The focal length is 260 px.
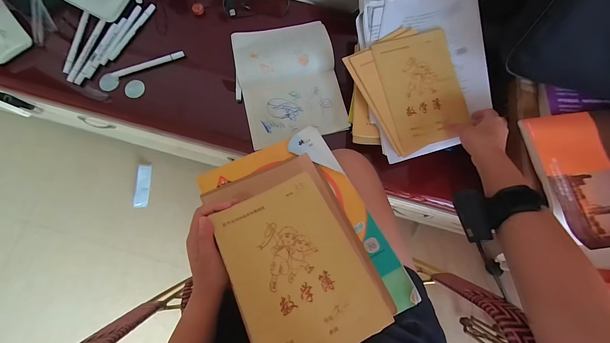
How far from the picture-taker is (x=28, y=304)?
1.023 metres

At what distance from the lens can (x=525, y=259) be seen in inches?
11.40

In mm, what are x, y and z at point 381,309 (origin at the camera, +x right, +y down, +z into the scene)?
(86, 155, 288)

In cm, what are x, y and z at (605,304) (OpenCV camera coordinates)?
(28.0, 12.4, 24.0)

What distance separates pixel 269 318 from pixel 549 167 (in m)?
0.463

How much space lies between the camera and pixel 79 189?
3.378 feet

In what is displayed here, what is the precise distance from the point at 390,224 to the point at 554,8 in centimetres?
37.4

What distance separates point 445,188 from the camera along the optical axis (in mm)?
662

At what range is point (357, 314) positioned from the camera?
29.5 cm

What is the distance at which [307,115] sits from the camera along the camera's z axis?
56.5 centimetres

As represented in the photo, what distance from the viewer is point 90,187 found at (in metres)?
1.051

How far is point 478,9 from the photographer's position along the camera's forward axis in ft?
1.535

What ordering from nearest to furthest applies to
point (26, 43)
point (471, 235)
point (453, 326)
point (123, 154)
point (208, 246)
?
point (208, 246) → point (471, 235) → point (26, 43) → point (453, 326) → point (123, 154)

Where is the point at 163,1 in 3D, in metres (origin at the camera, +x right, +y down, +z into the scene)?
(-0.405, -0.487, 0.736)

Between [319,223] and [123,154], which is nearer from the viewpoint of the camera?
[319,223]

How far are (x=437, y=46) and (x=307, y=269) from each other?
474mm

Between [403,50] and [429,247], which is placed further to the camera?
[429,247]

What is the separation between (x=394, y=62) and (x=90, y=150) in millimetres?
1252

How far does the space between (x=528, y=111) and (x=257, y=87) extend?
509 millimetres

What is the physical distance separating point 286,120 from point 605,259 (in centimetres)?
70.9

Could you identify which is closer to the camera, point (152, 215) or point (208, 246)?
point (208, 246)

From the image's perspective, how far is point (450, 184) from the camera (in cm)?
65.3

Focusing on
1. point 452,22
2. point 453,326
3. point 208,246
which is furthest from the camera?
point 453,326
